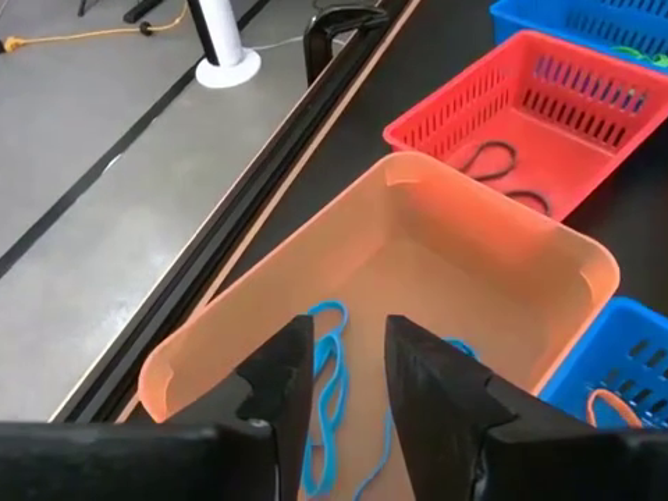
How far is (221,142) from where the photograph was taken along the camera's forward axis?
161.4cm

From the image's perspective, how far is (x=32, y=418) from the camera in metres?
1.066

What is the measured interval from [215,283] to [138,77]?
77.94 inches

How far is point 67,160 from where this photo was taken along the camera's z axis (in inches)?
64.58

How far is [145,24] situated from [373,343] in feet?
8.056

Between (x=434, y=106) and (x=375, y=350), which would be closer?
(x=375, y=350)

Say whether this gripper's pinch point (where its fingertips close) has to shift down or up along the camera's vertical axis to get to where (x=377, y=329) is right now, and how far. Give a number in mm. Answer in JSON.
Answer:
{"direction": "down", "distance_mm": 25}

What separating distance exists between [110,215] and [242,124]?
57.1cm

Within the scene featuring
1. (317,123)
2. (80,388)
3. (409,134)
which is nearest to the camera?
(80,388)

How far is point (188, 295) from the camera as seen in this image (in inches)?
10.85

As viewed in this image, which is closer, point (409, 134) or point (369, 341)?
point (369, 341)

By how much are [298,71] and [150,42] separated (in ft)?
2.675

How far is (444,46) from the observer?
16.91 inches

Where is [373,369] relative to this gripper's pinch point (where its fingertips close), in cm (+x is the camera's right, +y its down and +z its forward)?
(1.7, 4.4, 13.4)

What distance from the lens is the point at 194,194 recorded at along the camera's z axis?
1470 mm

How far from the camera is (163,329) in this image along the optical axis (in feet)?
0.858

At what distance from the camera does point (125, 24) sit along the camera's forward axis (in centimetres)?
223.2

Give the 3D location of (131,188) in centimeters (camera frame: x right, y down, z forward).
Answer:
(-70.0, -21.4, 152.0)

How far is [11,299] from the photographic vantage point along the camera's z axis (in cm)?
129.0

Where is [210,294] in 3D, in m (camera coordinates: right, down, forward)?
(-0.078, 0.028, 0.281)

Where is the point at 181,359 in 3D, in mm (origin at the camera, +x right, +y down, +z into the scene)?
(-70, 50, 203)

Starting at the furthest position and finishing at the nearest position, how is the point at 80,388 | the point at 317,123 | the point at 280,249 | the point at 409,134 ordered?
the point at 317,123, the point at 409,134, the point at 80,388, the point at 280,249

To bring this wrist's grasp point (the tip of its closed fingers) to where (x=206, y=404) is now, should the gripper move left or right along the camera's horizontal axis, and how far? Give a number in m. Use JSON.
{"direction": "left", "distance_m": 0.022}

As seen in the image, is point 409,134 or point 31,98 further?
point 31,98

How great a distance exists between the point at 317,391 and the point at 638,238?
216mm

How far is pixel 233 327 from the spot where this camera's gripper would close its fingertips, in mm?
124

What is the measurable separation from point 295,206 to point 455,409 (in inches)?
10.58
